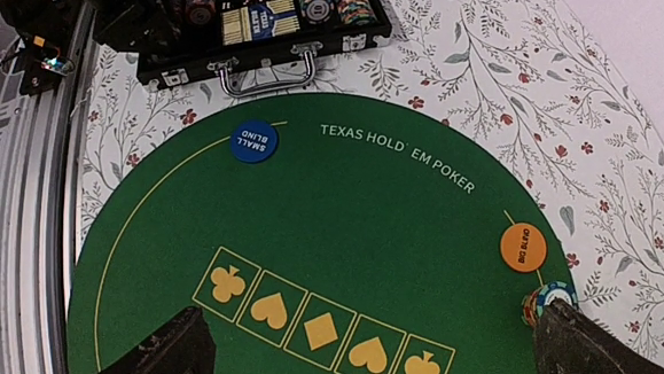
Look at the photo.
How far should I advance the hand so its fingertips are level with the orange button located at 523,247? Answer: About 19.8 cm along the axis.
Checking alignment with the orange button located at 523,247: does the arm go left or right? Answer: Looks like right.
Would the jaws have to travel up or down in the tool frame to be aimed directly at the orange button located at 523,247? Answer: Move down.
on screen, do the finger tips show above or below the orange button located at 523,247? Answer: The finger tips appear below the orange button located at 523,247 in the photo.
